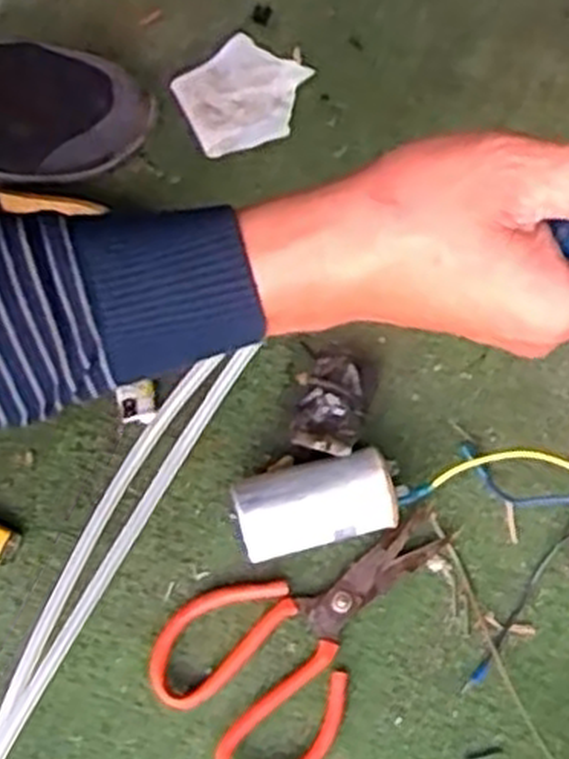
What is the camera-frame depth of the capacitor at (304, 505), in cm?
54.3
